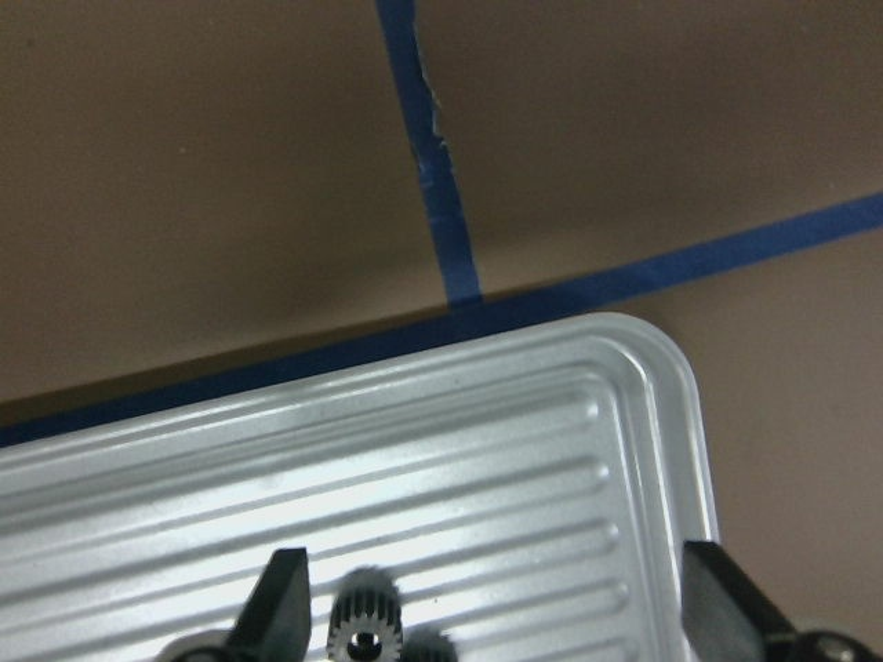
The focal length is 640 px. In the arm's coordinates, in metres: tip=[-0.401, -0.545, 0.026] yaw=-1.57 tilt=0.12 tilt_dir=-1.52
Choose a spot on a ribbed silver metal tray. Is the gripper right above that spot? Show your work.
Ribbed silver metal tray: pixel (519, 472)
Going straight down, the gripper lands at: (473, 518)
Gap right in the image ≈ 0.014 m
Gap up in the image ≈ 0.013 m
Image right, in the arm's axes = (cos(yaw), sin(yaw)) = (cos(-1.57), sin(-1.57)) = (0.001, -1.000)
Image up, in the arm's axes = (-sin(yaw), cos(yaw)) = (1.000, 0.001)
Move = gap right * image right + gap up * image up = 0.014 * (0.001, -1.000) + 0.013 * (1.000, 0.001) = (0.013, -0.014) m
Goal = tip + move = (-0.401, -0.545) + (0.013, -0.014) = (-0.388, -0.559) m
Distance to move = sqrt(0.013^2 + (-0.014)^2) = 0.019 m
Lined up (within 0.02 m)? 0.019 < 0.02, so yes
